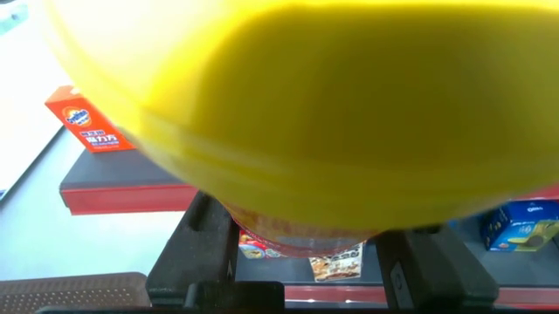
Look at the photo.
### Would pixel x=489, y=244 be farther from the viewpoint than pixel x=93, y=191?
Yep

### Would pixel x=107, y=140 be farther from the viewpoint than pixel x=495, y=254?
Nope

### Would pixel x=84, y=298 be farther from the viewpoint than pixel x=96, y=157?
Nope

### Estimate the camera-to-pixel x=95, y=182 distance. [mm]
392

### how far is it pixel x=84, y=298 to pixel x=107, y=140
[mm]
215

